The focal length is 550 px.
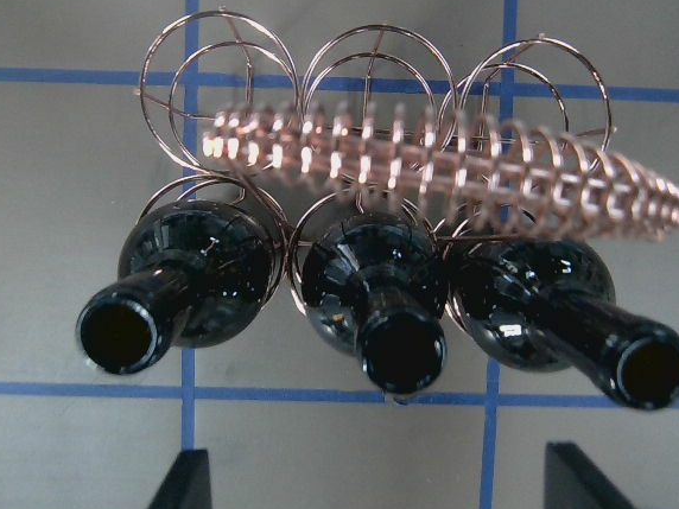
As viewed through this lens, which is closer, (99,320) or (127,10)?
(99,320)

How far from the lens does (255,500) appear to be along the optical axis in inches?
17.20

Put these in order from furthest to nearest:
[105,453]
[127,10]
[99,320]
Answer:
1. [105,453]
2. [127,10]
3. [99,320]

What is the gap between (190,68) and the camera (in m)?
0.405

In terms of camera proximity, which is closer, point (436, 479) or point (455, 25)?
point (455, 25)

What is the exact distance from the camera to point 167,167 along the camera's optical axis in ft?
1.351

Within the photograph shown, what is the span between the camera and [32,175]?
41.0 cm

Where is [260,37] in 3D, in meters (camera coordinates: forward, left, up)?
(0.405, 0.058, 0.161)

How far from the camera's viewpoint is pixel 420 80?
0.382 m

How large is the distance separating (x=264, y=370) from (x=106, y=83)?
247 mm

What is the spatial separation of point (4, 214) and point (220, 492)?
0.272m

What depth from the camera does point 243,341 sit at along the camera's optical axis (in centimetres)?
42.5

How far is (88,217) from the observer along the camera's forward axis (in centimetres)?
41.4

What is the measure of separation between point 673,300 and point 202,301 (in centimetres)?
37.9

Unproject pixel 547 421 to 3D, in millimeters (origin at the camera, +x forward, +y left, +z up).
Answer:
(436, -165, -133)

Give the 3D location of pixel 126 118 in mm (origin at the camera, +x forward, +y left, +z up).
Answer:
(408, 159, 102)

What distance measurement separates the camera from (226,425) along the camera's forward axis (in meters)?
0.431

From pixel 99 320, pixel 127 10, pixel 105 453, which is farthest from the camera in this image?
pixel 105 453

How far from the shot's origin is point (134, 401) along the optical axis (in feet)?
1.405

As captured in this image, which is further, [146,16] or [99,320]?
[146,16]

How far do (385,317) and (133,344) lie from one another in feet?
0.253

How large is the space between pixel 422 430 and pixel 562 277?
23.4cm

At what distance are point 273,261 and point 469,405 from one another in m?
0.232
